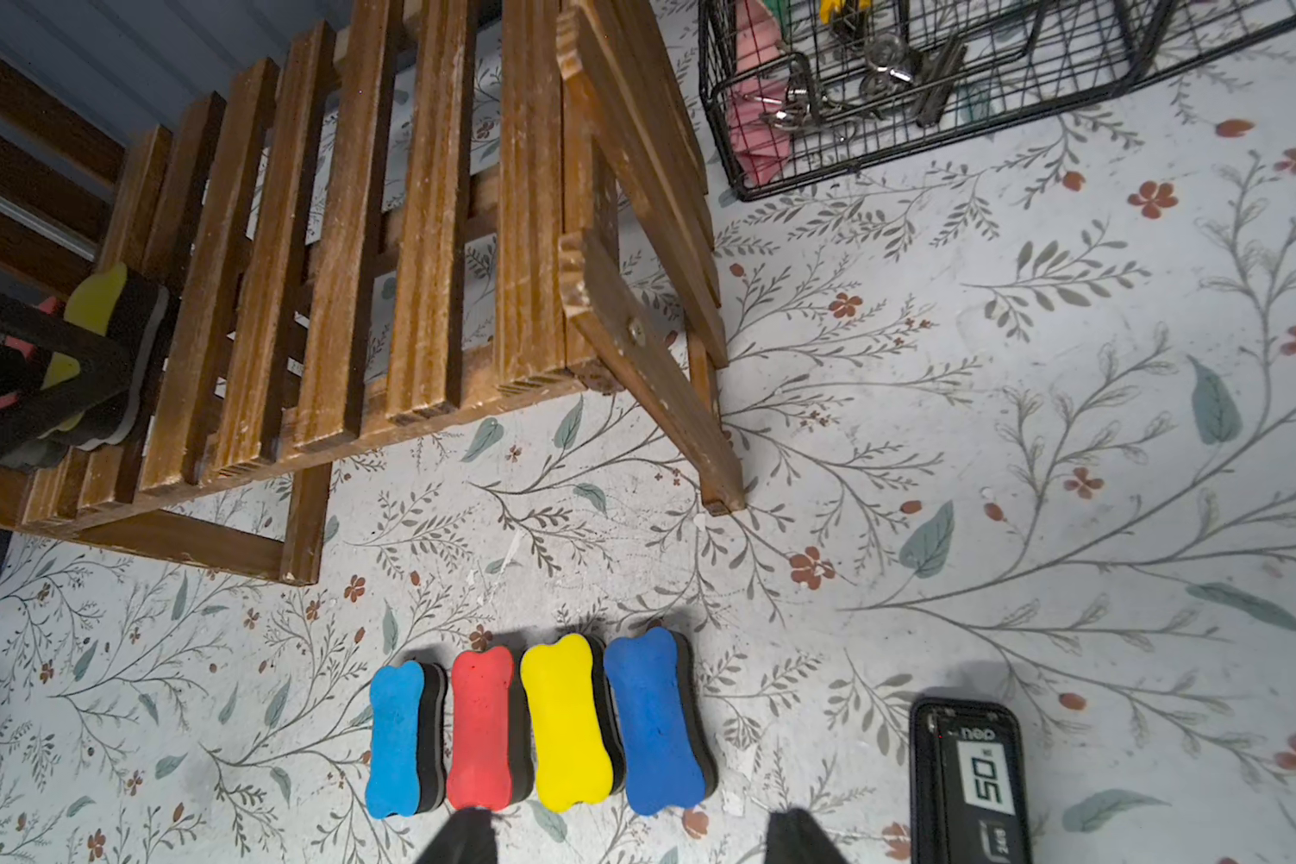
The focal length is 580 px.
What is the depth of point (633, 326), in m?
0.163
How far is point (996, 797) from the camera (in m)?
0.187
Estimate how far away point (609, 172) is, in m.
0.192
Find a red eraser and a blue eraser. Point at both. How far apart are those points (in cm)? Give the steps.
Red eraser: pixel (491, 770), depth ≈ 27.8 cm
Blue eraser: pixel (646, 662), depth ≈ 26.3 cm
Gap in the image plane ≈ 9.1 cm
Depth gap = 27.8 − 26.3 = 1.5 cm
Straight-line distance = √(gap in the image plane² + depth gap²) = √(9.1² + 1.5²) = 9.2 cm
